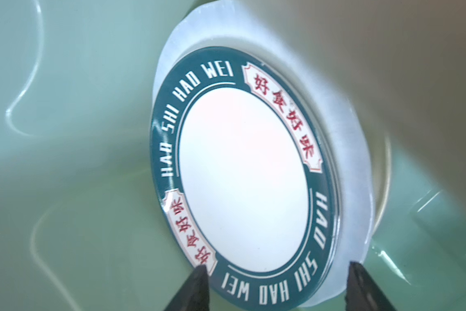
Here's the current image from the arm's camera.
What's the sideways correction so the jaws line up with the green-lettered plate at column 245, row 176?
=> 2 cm to the left.
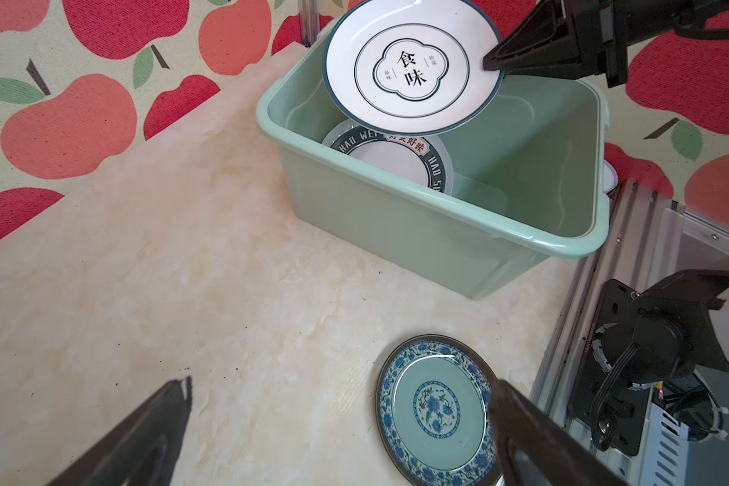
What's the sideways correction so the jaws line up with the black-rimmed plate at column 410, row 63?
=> 7 cm to the right.
